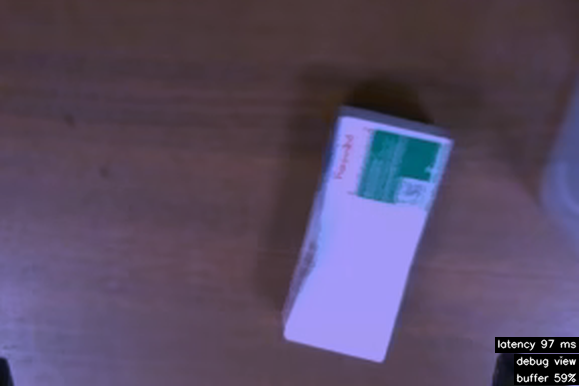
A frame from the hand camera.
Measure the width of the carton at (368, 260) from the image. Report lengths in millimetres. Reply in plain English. Something like 53 mm.
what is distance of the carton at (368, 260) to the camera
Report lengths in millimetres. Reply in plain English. 313 mm from the camera.
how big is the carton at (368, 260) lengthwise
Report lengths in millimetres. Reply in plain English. It's about 124 mm long.
